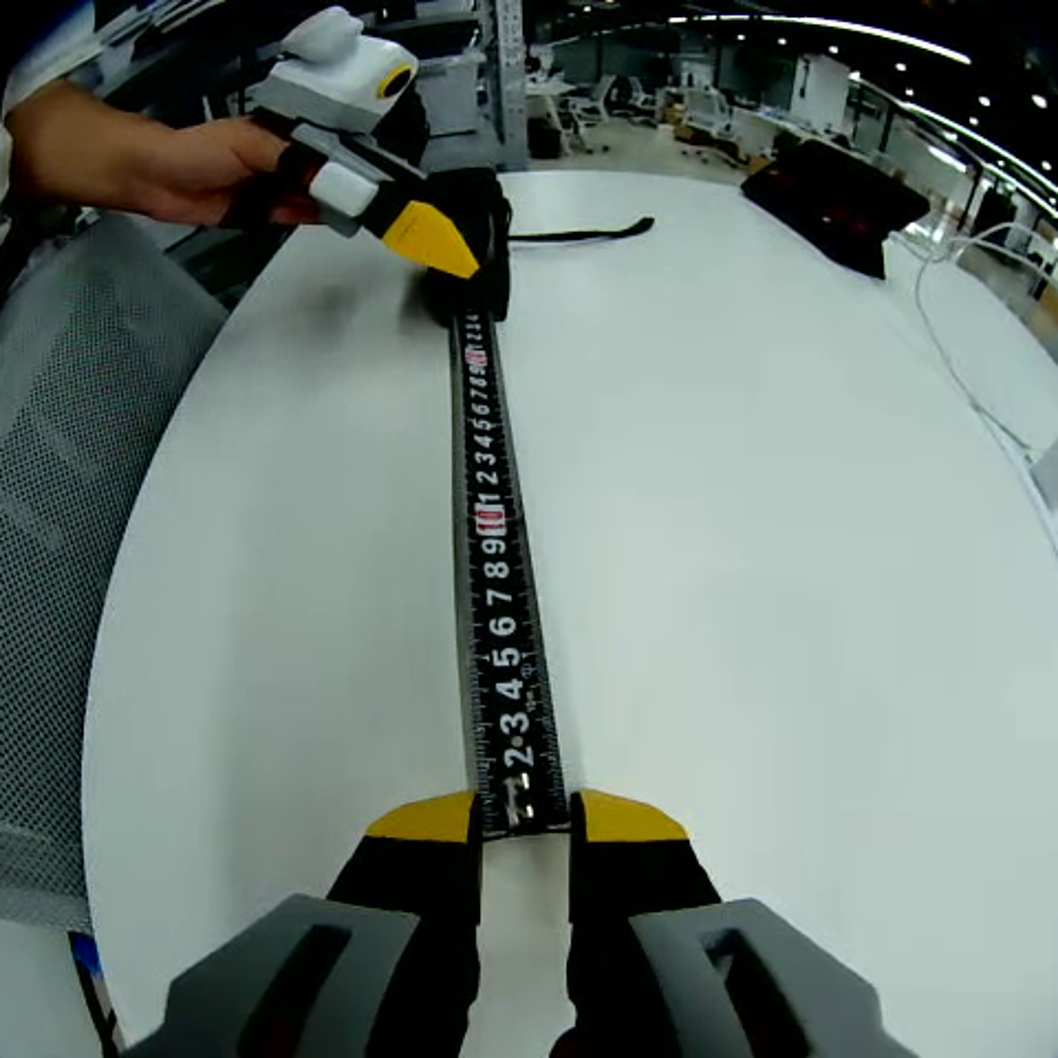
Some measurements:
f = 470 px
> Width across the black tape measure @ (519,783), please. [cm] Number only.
2.3
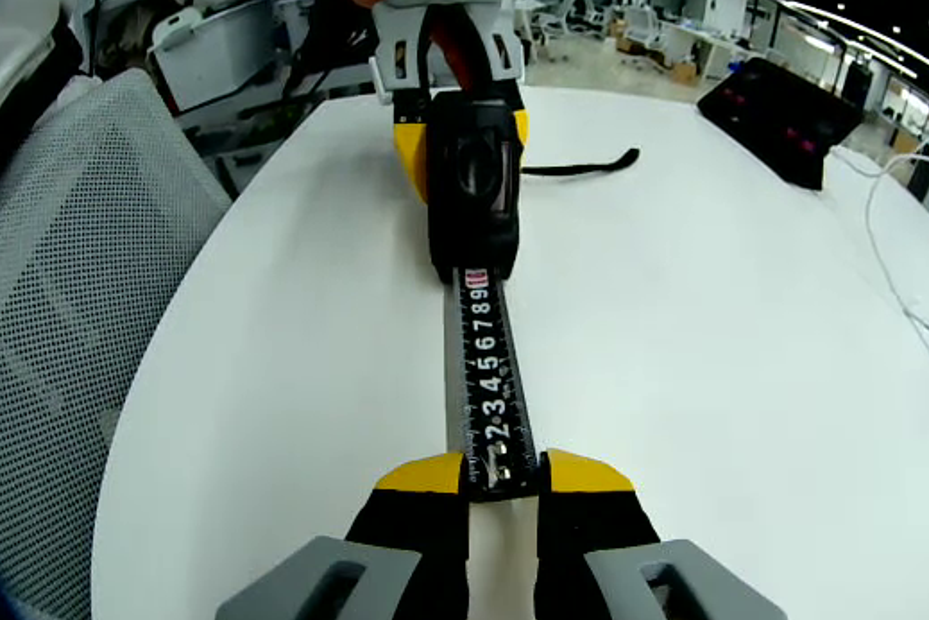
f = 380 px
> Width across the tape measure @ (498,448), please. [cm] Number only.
2.2
